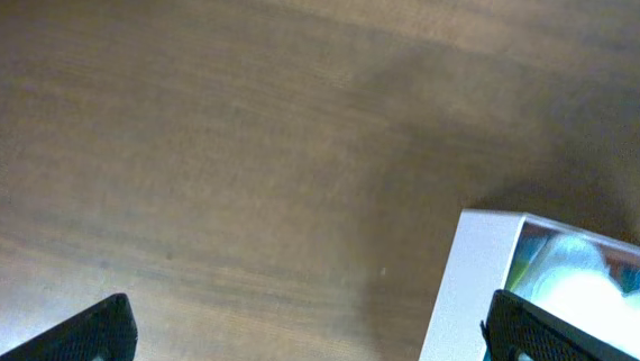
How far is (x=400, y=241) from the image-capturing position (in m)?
0.328

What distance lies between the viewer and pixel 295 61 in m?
0.338

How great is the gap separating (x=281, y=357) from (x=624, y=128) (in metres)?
0.380

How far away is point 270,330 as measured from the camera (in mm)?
319

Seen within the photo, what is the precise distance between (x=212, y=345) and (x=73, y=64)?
0.285m

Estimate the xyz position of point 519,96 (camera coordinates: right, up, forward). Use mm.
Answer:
(186, 79, 342)

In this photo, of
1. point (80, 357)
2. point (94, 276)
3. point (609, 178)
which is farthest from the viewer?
point (609, 178)

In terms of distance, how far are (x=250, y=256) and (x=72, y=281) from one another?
0.159 m

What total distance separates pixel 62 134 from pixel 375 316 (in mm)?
327

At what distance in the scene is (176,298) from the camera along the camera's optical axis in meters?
0.318

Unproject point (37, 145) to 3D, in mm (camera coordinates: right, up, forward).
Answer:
(-256, 32, 324)

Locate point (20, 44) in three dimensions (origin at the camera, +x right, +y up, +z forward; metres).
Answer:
(-0.277, 0.126, 0.331)

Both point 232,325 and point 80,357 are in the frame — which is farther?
point 232,325

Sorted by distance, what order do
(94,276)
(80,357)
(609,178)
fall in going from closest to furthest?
(80,357)
(94,276)
(609,178)

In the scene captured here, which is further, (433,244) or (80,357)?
(433,244)

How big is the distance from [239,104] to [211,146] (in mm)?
47

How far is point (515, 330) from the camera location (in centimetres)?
8.3

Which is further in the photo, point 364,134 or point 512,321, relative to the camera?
point 364,134

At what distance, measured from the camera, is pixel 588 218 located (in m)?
0.335

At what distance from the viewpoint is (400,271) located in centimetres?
32.6

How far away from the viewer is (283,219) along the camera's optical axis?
32.6 cm

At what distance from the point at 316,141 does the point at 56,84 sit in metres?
0.244

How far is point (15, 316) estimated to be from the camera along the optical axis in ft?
1.024
